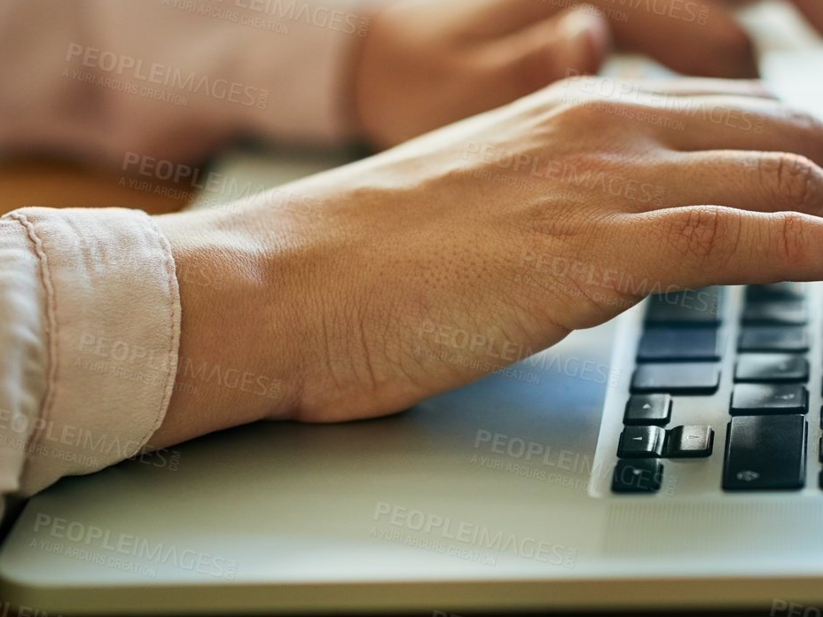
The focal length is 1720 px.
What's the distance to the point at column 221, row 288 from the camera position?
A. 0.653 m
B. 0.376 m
B. 0.376 m
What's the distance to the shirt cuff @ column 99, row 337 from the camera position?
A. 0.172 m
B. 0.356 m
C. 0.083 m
B. 0.356 m
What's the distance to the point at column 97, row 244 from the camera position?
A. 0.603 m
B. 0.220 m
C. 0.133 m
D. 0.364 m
D. 0.364 m
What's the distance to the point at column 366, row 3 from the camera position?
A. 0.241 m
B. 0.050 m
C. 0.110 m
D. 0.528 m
D. 0.528 m
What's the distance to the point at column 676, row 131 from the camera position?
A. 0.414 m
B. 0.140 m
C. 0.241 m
A. 0.414 m
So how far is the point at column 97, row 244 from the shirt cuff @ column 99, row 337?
0.021 m
